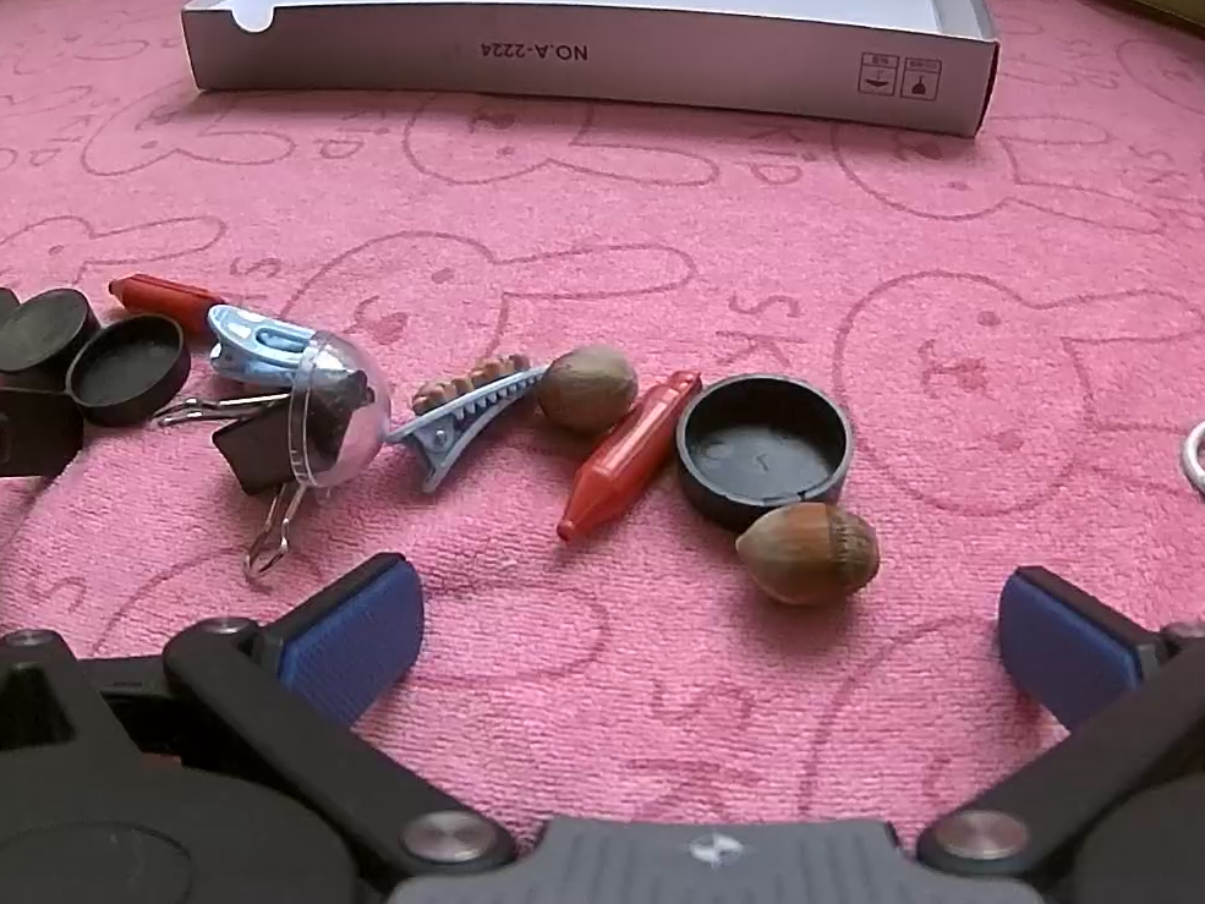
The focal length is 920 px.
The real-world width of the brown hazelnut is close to 22 mm.
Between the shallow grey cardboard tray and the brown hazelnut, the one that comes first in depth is the brown hazelnut.
